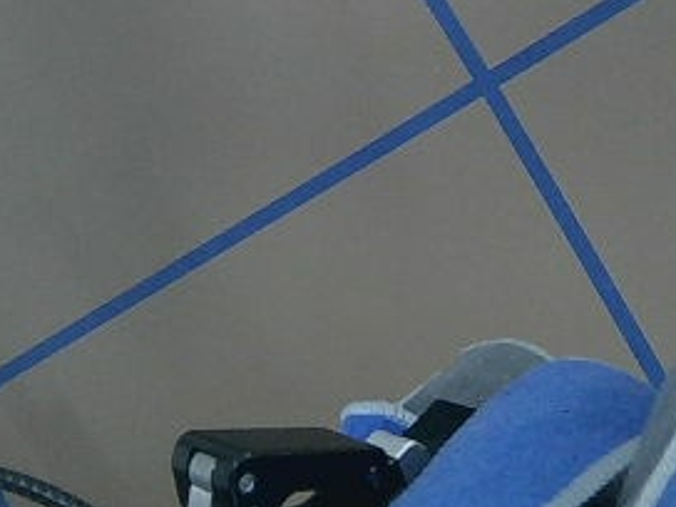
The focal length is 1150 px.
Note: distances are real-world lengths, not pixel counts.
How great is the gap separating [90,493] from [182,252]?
0.548ft

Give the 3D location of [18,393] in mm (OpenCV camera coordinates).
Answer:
(-198, 87, 729)

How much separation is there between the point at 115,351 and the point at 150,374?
2.6cm

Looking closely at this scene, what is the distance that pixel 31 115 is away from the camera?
2.272 ft

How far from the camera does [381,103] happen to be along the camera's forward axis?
24.91 inches

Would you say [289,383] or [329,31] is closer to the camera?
[329,31]

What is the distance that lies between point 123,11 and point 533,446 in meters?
0.471

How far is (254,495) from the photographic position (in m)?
0.341

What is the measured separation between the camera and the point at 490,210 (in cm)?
62.6

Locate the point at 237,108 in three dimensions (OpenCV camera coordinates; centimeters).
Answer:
(-5.7, -8.3, 65.6)

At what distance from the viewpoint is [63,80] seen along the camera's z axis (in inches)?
26.88

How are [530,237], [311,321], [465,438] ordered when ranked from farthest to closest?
[311,321] → [530,237] → [465,438]

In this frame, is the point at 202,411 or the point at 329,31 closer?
the point at 329,31

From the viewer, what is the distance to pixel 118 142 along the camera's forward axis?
2.233 feet

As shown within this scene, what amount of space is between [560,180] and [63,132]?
295mm

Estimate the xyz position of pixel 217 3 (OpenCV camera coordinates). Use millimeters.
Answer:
(-68, -142, 648)

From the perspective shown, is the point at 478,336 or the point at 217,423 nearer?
the point at 478,336

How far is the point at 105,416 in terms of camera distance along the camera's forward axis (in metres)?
0.715

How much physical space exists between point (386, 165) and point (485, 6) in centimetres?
10.3

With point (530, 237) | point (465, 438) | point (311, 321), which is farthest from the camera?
point (311, 321)

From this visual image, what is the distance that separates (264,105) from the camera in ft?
2.137

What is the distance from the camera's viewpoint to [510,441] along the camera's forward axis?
0.884ft

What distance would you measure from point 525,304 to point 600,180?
0.080 meters
